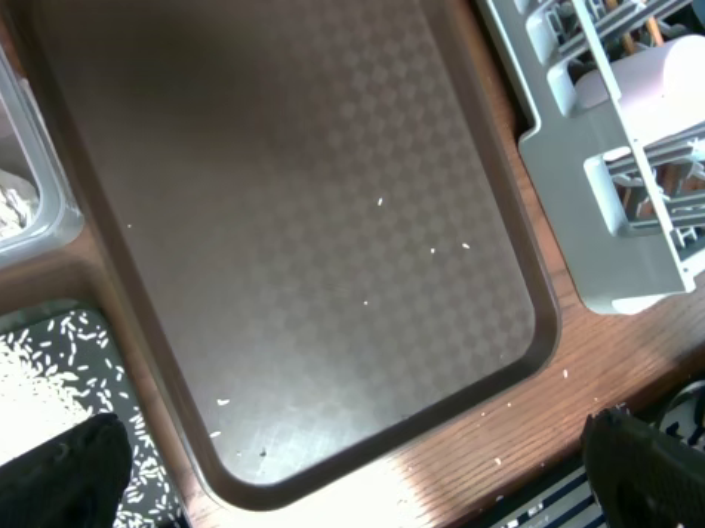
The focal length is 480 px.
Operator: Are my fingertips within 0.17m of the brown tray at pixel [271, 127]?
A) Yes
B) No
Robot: B
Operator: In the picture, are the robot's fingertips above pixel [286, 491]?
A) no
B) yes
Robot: B
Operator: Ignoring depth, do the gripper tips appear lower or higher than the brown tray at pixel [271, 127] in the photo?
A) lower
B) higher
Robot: A
